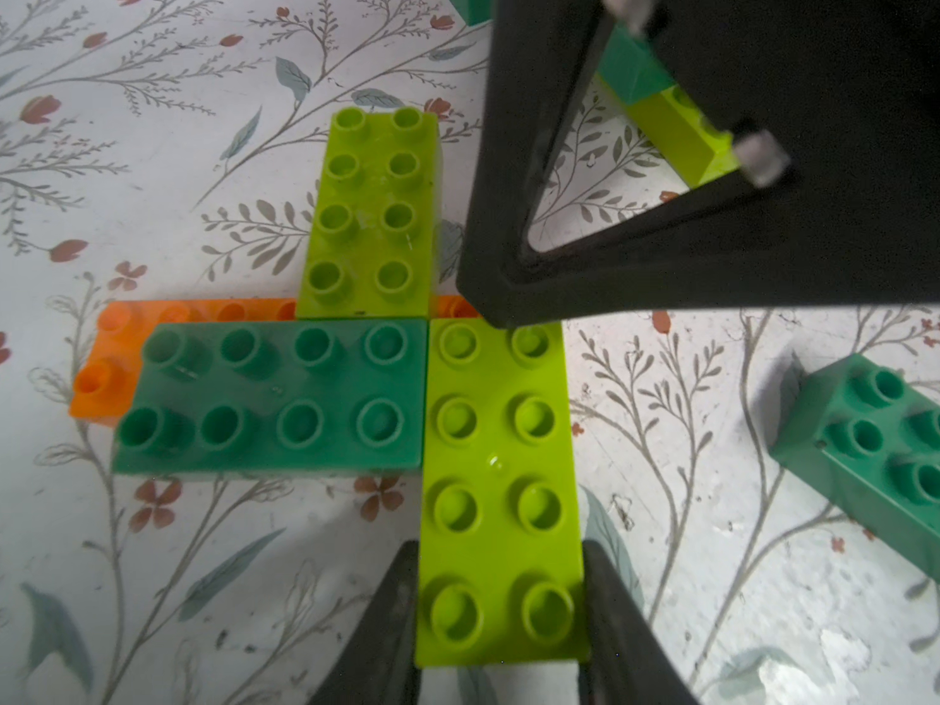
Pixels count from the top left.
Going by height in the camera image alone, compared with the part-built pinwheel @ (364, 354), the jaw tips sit lower.
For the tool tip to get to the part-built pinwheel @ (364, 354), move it 1.3 in left, 1.5 in up and 0.8 in forward.
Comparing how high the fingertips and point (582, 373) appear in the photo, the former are lower.
